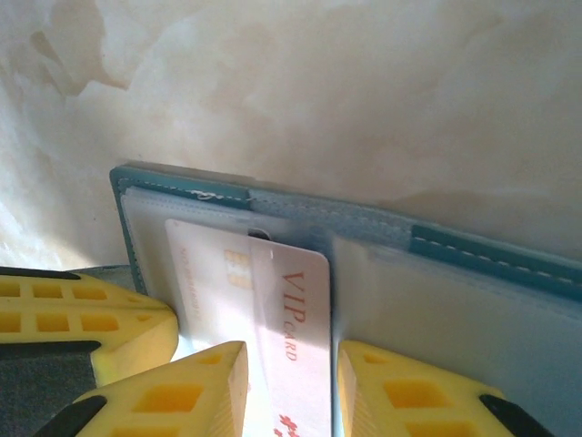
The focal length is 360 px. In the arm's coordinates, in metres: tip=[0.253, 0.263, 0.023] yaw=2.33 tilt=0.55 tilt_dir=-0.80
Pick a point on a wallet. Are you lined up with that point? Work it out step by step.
Wallet: pixel (482, 309)
Where the gripper would land: (303, 345)
Error right in the image ≈ 0.039 m
Error up in the image ≈ 0.024 m
Image right, in the arm's axes = (cos(yaw), sin(yaw)) = (cos(2.33), sin(2.33)) = (-0.688, 0.725)
Image up, in the arm's axes = (-sin(yaw), cos(yaw)) = (-0.725, -0.688)
Move = error right × image right + error up × image up = 0.039 × (-0.688, 0.725) + 0.024 × (-0.725, -0.688) = (-0.044, 0.012) m
New position = tip + move = (0.253, 0.263) + (-0.044, 0.012) = (0.209, 0.275) m
Length of the move = √((-0.044)² + 0.012²) = 0.046 m
Lined up (within 0.02 m)? 0.046 ≥ 0.02, so no
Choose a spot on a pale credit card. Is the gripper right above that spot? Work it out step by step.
Pale credit card: pixel (257, 291)
Where the gripper would land: (303, 345)
Error right in the image ≈ -0.014 m
Error up in the image ≈ 0.012 m
Image right, in the arm's axes = (cos(yaw), sin(yaw)) = (cos(2.33), sin(2.33)) = (-0.688, 0.725)
Image up, in the arm's axes = (-sin(yaw), cos(yaw)) = (-0.725, -0.688)
Move = error right × image right + error up × image up = -0.014 × (-0.688, 0.725) + 0.012 × (-0.725, -0.688) = (0.001, -0.018) m
New position = tip + move = (0.253, 0.263) + (0.001, -0.018) = (0.254, 0.245) m
Length of the move = √(0.001² + (-0.018)²) = 0.018 m
Lined up (within 0.02 m)? 0.018 < 0.02, so yes
